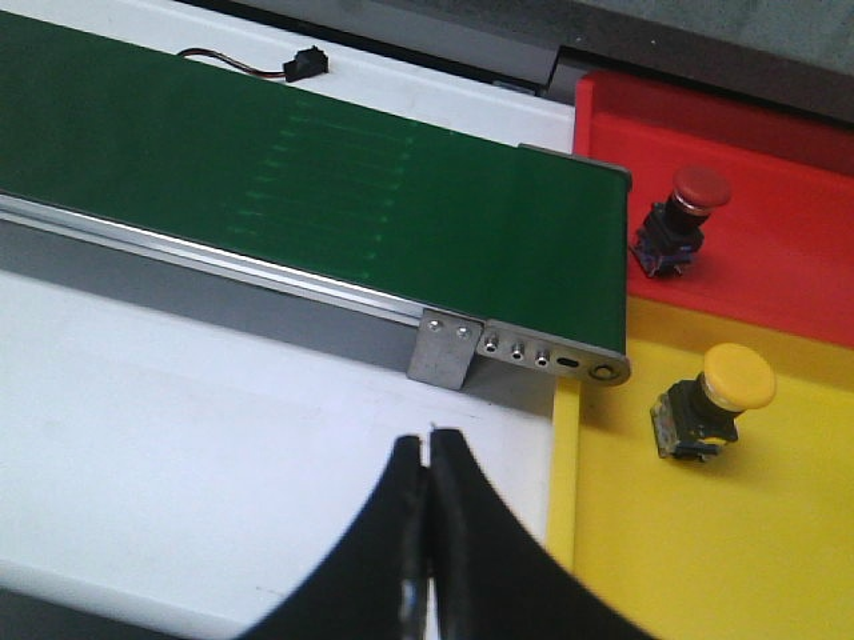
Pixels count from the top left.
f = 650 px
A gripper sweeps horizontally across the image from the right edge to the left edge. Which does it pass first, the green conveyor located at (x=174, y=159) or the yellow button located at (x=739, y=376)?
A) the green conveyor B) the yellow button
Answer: B)
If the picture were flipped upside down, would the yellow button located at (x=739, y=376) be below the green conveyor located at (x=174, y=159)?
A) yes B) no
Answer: B)
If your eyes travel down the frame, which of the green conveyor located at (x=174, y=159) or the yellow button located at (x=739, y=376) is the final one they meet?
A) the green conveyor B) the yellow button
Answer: B)
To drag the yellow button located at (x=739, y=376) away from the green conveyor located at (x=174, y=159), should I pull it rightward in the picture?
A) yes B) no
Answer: A)
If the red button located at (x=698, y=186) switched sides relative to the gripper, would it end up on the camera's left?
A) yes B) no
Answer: A)
